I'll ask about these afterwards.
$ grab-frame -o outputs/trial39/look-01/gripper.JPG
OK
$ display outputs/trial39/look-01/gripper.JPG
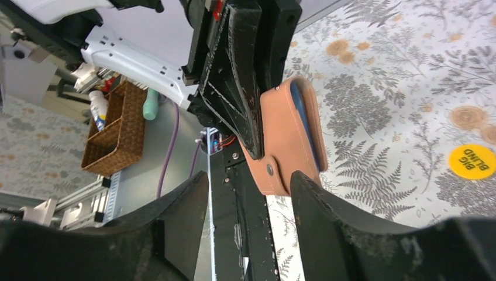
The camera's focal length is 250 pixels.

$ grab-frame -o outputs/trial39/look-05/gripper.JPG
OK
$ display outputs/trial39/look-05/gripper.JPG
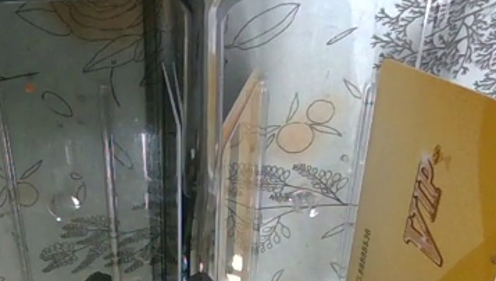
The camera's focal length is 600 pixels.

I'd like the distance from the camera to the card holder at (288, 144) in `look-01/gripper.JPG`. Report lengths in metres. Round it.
around 0.19 m

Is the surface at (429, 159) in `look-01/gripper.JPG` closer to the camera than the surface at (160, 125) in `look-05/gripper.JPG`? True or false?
false

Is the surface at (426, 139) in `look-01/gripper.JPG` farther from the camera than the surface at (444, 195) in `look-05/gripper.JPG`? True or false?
true

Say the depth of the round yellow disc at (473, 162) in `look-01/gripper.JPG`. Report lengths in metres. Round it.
around 0.33 m

